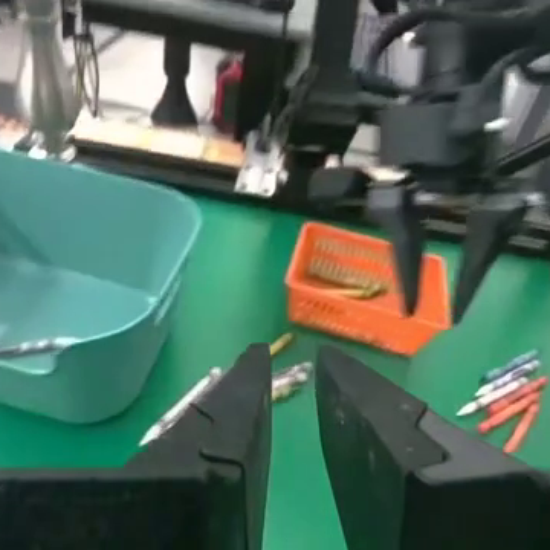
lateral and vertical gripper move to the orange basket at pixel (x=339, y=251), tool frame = 8.7 centimeters to the right, 10.2 centimeters down
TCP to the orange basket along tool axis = 42.8 centimeters
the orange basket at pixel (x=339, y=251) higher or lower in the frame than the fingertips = higher
